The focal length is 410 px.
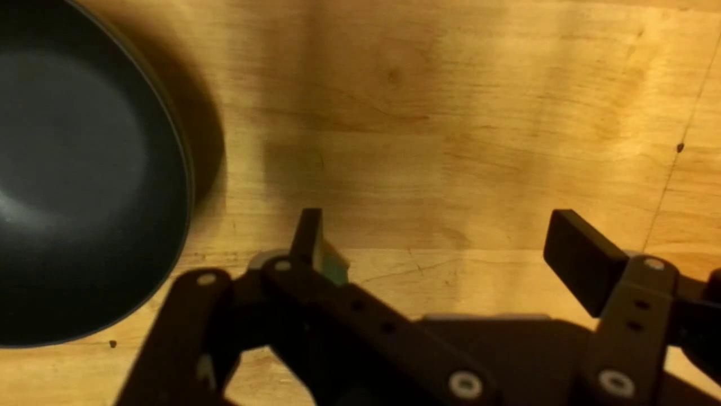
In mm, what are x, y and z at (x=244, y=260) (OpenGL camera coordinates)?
(-76, -36, -267)

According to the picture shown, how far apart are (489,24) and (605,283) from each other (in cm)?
16.2

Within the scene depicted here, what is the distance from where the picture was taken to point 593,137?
0.256 meters

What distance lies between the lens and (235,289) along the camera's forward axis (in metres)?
0.110

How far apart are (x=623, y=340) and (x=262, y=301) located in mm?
84

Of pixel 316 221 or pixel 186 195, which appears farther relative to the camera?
pixel 186 195

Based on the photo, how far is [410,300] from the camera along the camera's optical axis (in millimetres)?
286

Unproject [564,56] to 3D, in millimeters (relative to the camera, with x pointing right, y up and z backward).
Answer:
(116, 85, -238)

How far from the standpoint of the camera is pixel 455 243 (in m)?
0.274

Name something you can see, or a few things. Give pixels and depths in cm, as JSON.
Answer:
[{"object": "block", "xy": [337, 269], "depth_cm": 27.1}]

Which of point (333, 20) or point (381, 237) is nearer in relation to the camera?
point (333, 20)

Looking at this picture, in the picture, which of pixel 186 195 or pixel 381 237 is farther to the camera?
pixel 381 237

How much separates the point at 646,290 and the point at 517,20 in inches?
7.12

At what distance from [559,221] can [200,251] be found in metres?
0.209

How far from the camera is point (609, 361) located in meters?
0.073

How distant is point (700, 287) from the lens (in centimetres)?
11.5

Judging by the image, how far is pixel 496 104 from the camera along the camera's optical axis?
0.804 feet

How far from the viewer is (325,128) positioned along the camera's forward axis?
24.2cm
